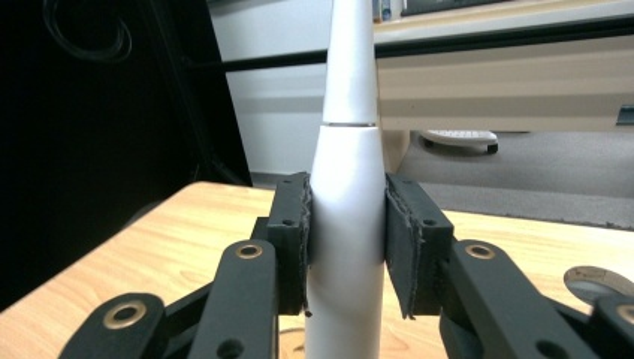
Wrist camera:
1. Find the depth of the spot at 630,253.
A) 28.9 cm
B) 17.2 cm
A
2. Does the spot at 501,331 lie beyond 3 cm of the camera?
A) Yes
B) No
A
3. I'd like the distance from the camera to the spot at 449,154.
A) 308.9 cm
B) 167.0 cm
B
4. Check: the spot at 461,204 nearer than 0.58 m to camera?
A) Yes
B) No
B
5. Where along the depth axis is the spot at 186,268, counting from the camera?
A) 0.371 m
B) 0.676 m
A
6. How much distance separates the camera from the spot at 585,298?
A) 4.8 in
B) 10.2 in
B
